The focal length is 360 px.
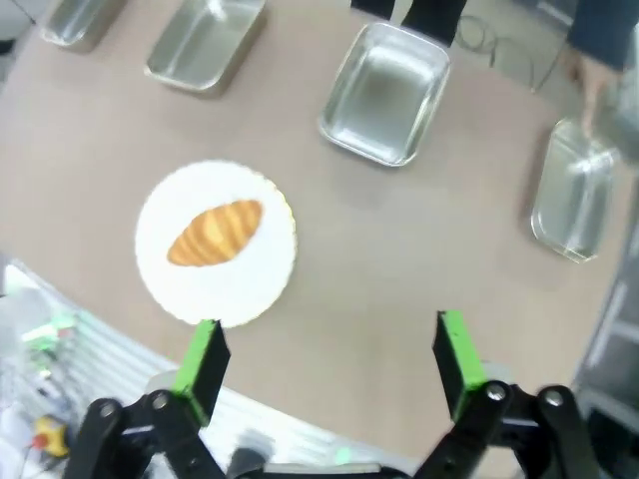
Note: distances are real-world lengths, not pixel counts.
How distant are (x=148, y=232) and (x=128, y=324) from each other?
0.15 meters

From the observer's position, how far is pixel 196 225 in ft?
1.40

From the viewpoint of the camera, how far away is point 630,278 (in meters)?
1.31

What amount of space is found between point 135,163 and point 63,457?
73.5cm

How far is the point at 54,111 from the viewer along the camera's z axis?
0.48m

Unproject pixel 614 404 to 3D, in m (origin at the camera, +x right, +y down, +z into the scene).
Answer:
(1.211, 0.650, 1.019)

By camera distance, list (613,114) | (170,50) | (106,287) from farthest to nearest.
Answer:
(613,114)
(106,287)
(170,50)

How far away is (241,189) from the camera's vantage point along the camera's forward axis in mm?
458

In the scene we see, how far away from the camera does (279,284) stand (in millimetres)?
455

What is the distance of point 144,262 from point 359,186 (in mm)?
313

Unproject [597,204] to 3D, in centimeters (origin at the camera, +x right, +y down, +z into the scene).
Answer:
(41.8, -6.4, 42.8)

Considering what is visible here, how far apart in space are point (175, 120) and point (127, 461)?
1.594ft

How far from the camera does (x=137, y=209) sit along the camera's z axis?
47.6cm

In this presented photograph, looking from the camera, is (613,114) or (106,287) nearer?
(106,287)

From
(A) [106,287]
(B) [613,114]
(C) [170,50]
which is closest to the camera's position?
(C) [170,50]

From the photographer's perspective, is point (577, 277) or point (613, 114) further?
point (613, 114)

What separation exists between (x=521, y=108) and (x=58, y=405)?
1.09 metres

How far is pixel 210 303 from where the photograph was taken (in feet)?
1.52

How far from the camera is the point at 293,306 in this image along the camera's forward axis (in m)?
0.47

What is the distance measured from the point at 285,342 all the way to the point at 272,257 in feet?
0.38

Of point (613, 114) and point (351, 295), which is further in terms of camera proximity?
point (613, 114)

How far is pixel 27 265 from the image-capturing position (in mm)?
487

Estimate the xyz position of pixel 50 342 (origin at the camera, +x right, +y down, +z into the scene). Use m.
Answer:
(-0.582, 0.207, 0.606)
